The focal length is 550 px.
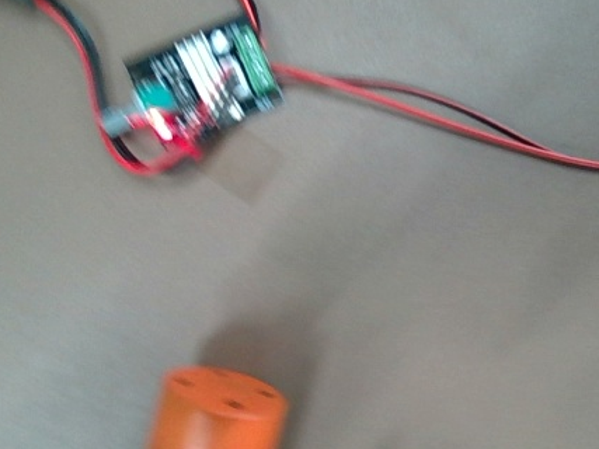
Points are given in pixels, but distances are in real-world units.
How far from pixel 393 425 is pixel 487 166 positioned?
113 mm

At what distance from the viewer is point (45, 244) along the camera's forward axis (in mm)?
216

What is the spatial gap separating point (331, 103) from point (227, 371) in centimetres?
11.2

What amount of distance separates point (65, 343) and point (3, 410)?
37mm

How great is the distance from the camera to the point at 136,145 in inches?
8.30

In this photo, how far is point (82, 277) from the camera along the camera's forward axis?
0.710 ft

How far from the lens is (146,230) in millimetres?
216

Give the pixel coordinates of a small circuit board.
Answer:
(201,84)

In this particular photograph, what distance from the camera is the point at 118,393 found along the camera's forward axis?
0.218 meters

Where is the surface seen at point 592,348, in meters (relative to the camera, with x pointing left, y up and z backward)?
(-0.123, -0.052, -0.216)

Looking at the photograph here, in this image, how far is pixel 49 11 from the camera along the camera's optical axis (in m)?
0.210

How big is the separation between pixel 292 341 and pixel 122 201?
0.086 metres

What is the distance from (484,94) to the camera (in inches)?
8.43

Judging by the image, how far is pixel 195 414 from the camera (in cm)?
18.0

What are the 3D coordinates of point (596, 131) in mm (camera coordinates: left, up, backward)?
(-120, 38, -214)
